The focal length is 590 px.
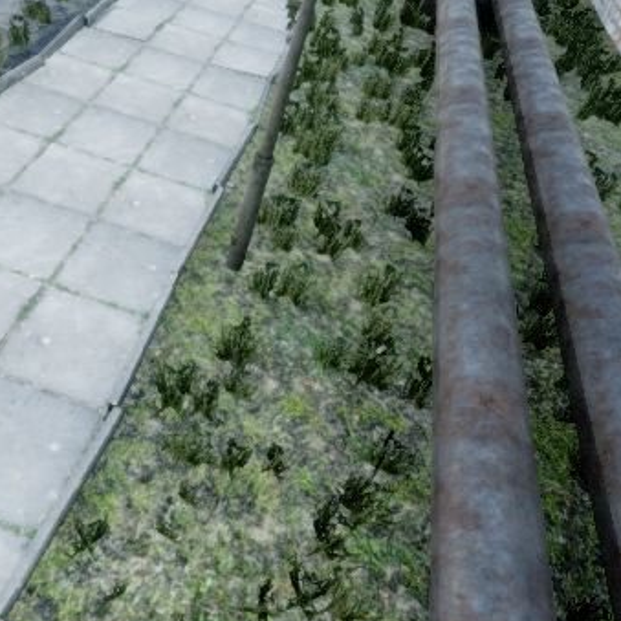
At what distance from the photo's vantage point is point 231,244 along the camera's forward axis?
18.3 feet

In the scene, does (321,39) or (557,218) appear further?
(321,39)

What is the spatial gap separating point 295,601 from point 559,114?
5959mm

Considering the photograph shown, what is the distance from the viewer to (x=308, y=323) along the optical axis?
5609 mm

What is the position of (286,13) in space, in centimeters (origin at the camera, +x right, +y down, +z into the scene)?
(-48, -553, 1052)

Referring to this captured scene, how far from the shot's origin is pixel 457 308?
450cm

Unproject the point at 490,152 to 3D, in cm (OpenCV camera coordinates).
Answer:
(173, -160, 611)

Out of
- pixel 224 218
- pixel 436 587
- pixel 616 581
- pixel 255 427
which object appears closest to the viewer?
pixel 436 587

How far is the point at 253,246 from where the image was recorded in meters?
6.08

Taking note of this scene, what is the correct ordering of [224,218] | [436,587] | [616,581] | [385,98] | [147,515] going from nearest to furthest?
[436,587], [616,581], [147,515], [224,218], [385,98]

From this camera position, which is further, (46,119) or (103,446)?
(46,119)

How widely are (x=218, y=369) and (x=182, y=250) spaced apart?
1.31 metres

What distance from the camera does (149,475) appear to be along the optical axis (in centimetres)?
418

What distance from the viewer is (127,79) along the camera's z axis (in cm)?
755

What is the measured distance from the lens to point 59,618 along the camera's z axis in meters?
3.45

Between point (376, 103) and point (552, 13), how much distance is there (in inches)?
264

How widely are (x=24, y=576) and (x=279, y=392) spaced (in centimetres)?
232

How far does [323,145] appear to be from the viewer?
766cm

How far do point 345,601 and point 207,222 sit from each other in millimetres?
3633

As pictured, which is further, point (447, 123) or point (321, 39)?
point (321, 39)

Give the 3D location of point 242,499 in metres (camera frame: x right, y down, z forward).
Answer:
(-0.52, 1.33, 4.30)

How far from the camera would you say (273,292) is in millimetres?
5595

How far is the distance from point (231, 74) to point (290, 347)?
5043mm
